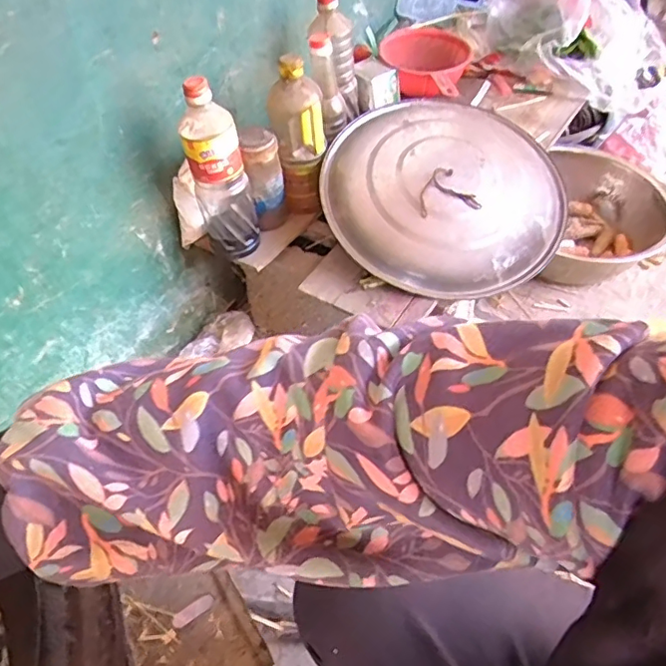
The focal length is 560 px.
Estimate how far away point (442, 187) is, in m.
0.839
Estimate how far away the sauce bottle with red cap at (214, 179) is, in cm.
80.6
